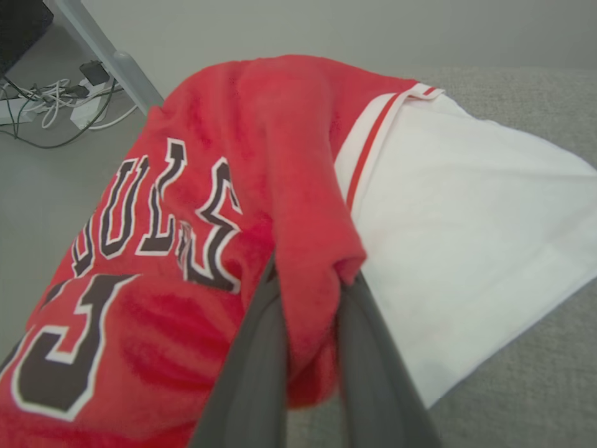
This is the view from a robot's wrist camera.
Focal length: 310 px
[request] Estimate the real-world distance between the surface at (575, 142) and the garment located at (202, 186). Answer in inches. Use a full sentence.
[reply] The garment located at (202, 186) lies at a distance from the surface at (575, 142) of about 7in.
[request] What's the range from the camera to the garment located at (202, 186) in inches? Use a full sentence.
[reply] The range from the camera to the garment located at (202, 186) is 6in.
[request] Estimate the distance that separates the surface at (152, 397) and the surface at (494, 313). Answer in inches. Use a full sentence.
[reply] The actual distance between the surface at (152, 397) and the surface at (494, 313) is close to 5in.
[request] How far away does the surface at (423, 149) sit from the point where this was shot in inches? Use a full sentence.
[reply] The surface at (423, 149) is at a depth of 6in.
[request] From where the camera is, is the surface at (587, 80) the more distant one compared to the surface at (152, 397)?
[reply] Yes.
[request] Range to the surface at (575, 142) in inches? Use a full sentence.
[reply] Measured from the camera, the surface at (575, 142) is 5in away.
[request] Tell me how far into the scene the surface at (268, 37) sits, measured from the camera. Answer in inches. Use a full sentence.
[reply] From the lens, the surface at (268, 37) is about 18in away.
